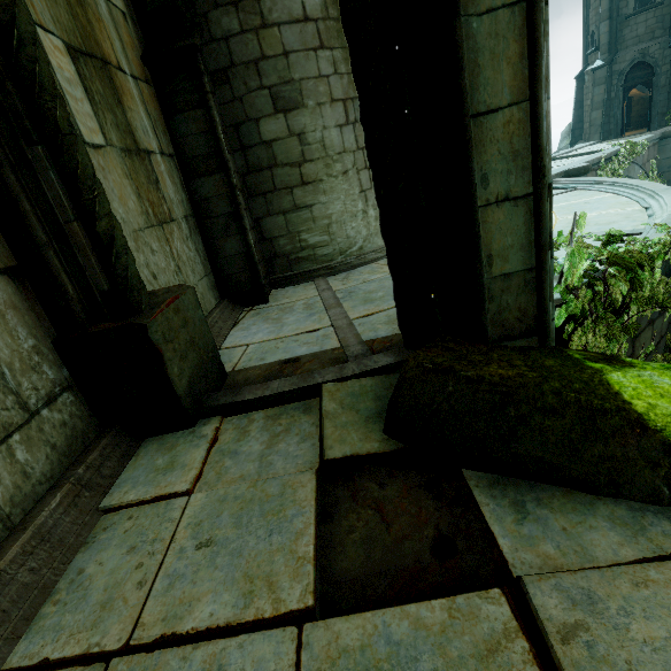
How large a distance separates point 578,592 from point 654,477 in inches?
25.4

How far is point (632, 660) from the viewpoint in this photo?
3.75 feet

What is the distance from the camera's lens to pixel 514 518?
1.71 meters

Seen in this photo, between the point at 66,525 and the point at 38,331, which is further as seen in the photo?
the point at 38,331

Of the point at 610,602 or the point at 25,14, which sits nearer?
the point at 610,602

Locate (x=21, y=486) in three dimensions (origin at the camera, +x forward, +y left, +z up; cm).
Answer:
(215, 182, -87)

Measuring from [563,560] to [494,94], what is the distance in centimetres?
237

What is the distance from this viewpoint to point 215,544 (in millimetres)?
1881

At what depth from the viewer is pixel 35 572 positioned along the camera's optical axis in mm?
1929

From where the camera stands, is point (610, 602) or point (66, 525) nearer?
point (610, 602)

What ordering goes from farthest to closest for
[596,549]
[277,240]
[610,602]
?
1. [277,240]
2. [596,549]
3. [610,602]

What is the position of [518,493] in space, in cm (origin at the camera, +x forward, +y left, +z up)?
(182, -89, -76)

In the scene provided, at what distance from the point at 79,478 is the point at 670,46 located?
28.3 metres

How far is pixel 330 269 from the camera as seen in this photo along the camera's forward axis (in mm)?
6888

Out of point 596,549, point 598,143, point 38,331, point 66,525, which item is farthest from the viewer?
point 598,143

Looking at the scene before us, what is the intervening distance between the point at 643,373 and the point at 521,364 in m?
0.67

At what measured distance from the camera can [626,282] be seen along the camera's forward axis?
320cm

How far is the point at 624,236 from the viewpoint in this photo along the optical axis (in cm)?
501

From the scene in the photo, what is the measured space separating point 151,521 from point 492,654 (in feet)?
5.96

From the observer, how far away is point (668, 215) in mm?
4795

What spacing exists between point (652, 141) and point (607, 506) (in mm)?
21630

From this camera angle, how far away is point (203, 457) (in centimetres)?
256

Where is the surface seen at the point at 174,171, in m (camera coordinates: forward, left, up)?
(5.32, 2.38, 2.42)
